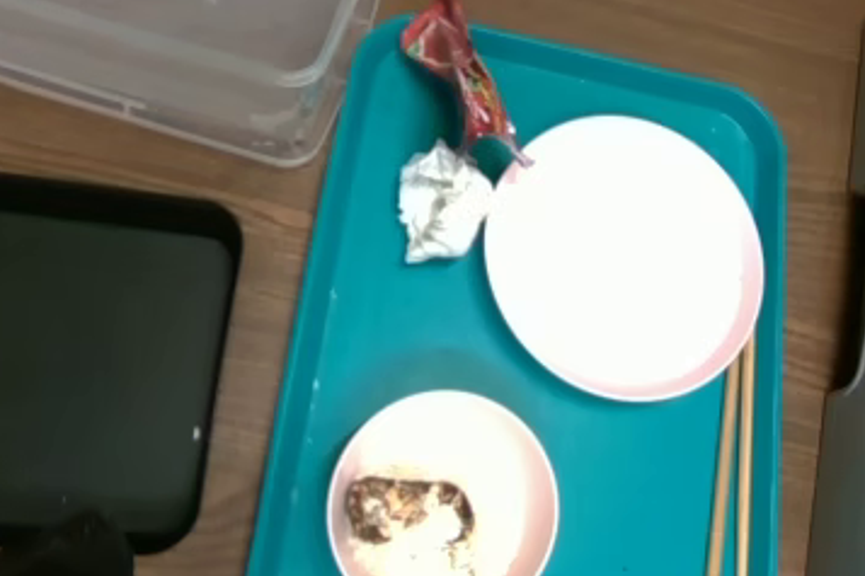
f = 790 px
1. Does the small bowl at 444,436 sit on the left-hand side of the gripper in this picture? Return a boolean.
True
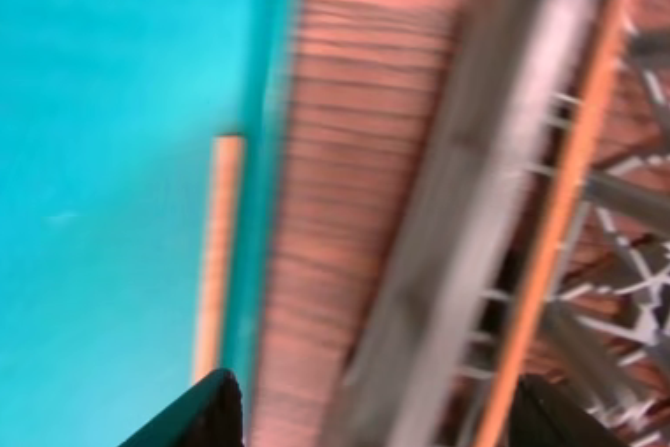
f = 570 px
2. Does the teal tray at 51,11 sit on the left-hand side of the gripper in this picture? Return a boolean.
True
